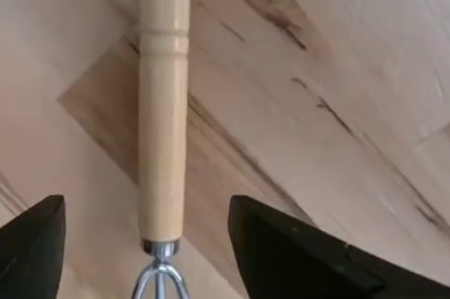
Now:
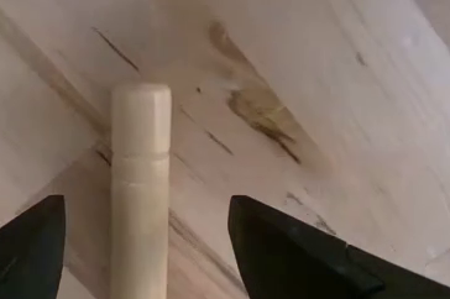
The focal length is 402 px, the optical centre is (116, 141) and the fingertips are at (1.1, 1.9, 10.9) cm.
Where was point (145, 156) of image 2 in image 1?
[168, 33]
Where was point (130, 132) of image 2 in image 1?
[154, 14]
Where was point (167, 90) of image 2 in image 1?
out of view
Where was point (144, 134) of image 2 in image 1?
[167, 14]
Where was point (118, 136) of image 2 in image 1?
[144, 21]
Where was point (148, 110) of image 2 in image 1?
out of view
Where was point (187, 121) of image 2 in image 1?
[205, 13]
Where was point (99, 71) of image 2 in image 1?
out of view
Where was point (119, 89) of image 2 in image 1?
out of view
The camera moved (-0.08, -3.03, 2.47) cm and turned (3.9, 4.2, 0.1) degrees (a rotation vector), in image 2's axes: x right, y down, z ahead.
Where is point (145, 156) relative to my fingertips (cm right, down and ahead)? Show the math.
Same point in image 1: (168, 33)
Lens distortion: small
Without the rotation = (168, 33) rotated by (-3.9, -4.2, -0.1) degrees = (138, 62)
Disparity in y = 62 − 156 = -94 px
Pixels from centre = 62 − 141 = -79 px
Depth = (focal length × move down − pixels from centre × move ahead) / disparity = (402 × (-3.03) − (-79) × 2.47) / (-94) = (-1218.06 − (-195.13)) / (-94) = -1022.93 / (-94) = 10.9 cm
Right of the camera = (x − centre x) × depth / focal length = (145 − 116) × 10.9 / 402 = 0.8 cm
Down from the camera = (y − centre y) × depth / focal length = (156 − 141) × 10.9 / 402 = 0.4 cm
From the fingertips = (right, down, depth) − fingertips = (0.8, 0.4, 10.9) − (1.1, 1.9, 10.9) = (-0.3, -1.5, 0.0) cm
If I closed now, would that point be between the fingertips? maybe
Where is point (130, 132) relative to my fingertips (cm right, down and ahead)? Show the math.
Same point in image 1: (154, 14)
Lens distortion: small
Without the rotation = (154, 14) rotated by (-3.9, -4.2, -0.1) degrees = (124, 44)
Disparity in y = 44 − 132 = -88 px
Pixels from centre = 44 − 141 = -97 px
Depth = (focal length × move down − pixels from centre × move ahead) / disparity = (402 × (-3.03) − (-97) × 2.47) / (-88) = (-1218.06 − (-239.59)) / (-88) = -978.47 / (-88) = 11.1 cm
Right of the camera = (x − centre x) × depth / focal length = (130 − 116) × 11.1 / 402 = 0.4 cm
Down from the camera = (y − centre y) × depth / focal length = (132 − 141) × 11.1 / 402 = -0.2 cm
From the fingertips = (right, down, depth) − fingertips = (0.4, -0.2, 11.1) − (1.1, 1.9, 10.9) = (-0.7, -2.1, 0.2) cm
If I closed now, would that point be between the fingertips? no
